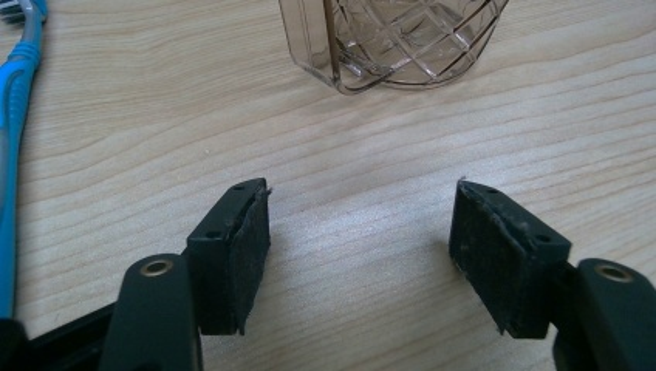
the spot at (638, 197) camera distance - 0.117 metres
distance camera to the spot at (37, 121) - 0.132 metres
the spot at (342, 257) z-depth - 0.105 metres
